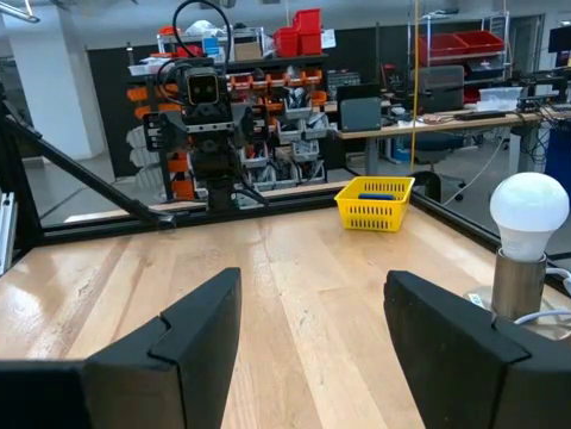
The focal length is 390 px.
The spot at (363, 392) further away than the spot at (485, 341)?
yes

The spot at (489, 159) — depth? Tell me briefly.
Somewhere near 3.96 meters.

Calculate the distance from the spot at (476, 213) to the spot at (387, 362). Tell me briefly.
Around 2.90 meters, point to point.

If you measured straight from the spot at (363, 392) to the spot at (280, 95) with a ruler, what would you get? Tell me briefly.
Just about 2.17 meters.

